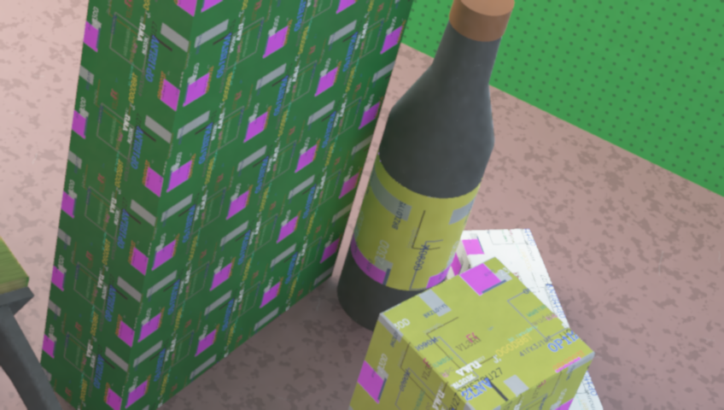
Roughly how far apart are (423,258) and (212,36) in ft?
0.886

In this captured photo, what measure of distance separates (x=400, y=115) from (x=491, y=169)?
8.75 inches

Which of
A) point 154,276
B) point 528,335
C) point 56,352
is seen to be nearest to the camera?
point 528,335

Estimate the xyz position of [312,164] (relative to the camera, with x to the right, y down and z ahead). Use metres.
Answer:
(-0.026, -0.021, 0.930)

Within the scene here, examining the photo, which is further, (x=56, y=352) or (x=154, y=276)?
(x=56, y=352)

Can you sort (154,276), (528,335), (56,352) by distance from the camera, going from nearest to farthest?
(528,335), (154,276), (56,352)

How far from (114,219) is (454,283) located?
0.552 feet

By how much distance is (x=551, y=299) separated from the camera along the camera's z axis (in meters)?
1.031

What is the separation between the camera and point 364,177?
112.3cm

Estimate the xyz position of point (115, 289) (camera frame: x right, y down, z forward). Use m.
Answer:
(-0.121, 0.042, 0.867)

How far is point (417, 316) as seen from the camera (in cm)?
77.6

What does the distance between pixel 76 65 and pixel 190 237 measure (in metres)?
0.315

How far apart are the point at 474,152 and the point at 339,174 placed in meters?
0.079

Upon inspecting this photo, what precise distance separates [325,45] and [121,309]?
6.50 inches

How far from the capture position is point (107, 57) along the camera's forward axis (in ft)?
2.576

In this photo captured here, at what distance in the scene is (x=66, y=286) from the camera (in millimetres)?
895

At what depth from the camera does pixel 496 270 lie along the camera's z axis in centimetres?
80.7

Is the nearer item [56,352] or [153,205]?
[153,205]

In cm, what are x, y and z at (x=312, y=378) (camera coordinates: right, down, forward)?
(-2.8, 9.8, 99.7)

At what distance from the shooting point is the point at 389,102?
1180mm

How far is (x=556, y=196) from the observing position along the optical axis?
114.9cm

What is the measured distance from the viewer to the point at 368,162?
1.134m
